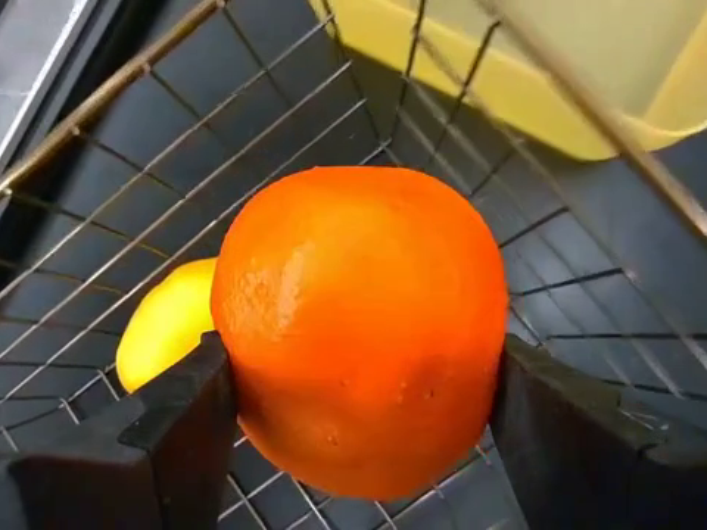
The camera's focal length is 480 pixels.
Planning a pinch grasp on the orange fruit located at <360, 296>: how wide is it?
5.8cm
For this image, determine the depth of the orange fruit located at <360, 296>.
8.4cm
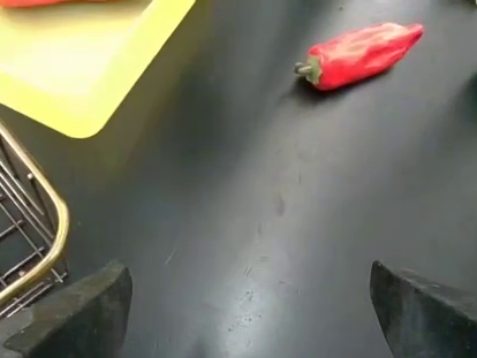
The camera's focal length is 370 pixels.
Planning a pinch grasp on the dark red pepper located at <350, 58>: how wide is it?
4.2cm
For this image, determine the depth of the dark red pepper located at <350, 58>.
32.5cm
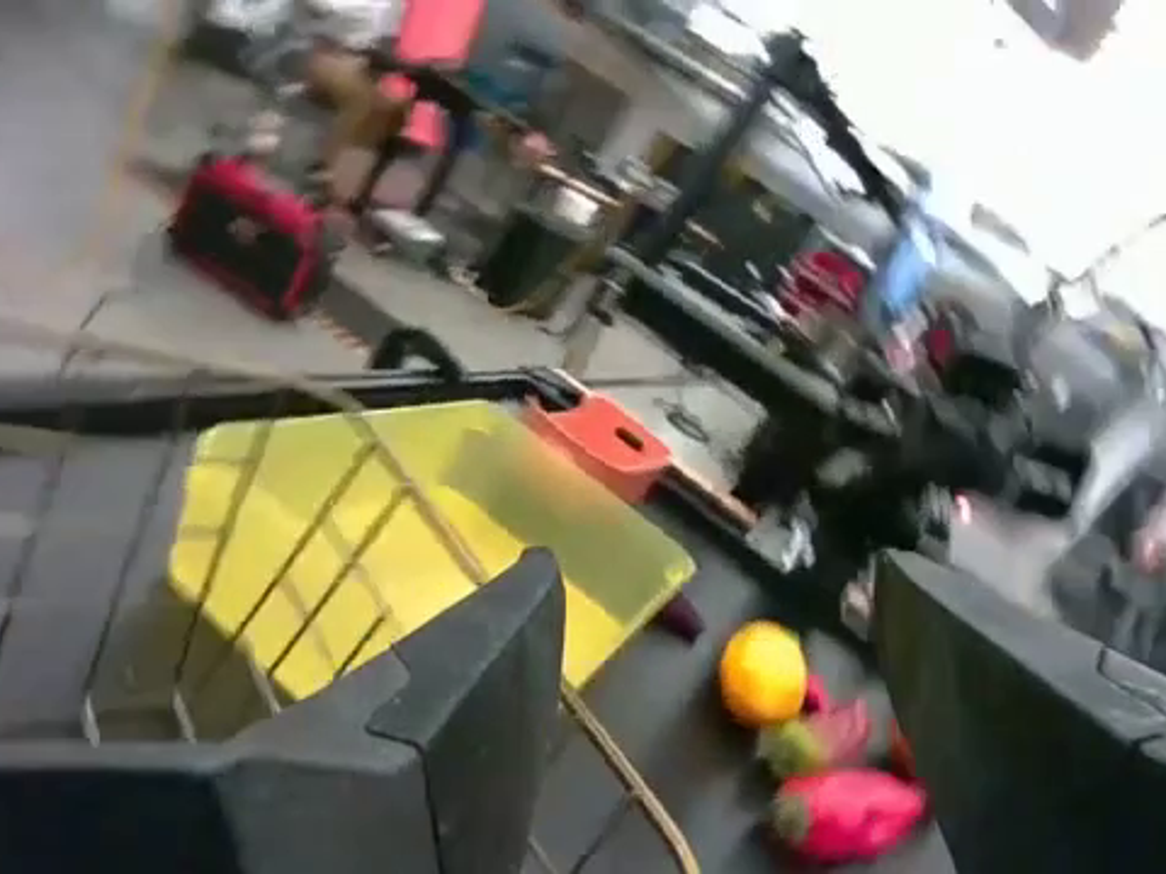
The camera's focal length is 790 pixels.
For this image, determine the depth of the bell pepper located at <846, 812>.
42.9cm
